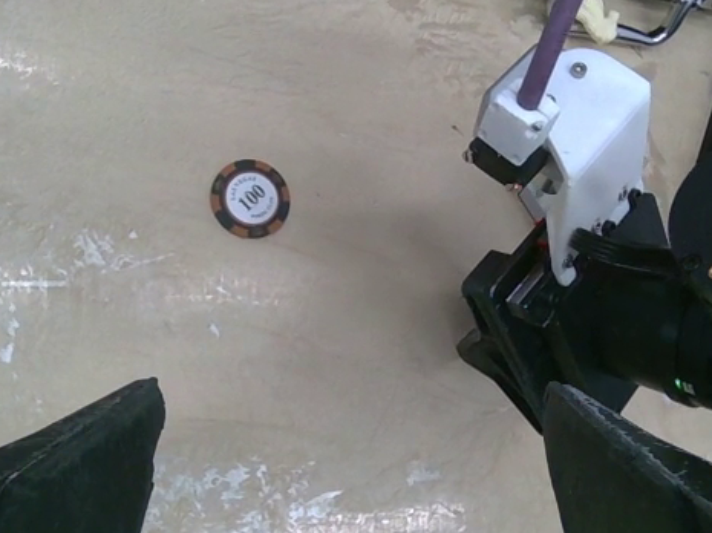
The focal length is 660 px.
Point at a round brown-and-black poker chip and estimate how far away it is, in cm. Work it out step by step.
Pixel: (250, 189)
Opposite edges: (210, 199), (290, 199)
Size in the image = 290 − 210 = 80 px
Real size ≈ 4.0 cm
Depth = focal length × real size / size in the image = 660 × 4.0 / 80 = 33.0 cm
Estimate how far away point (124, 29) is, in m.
0.314
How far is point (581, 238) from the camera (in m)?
0.243
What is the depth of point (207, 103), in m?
0.327
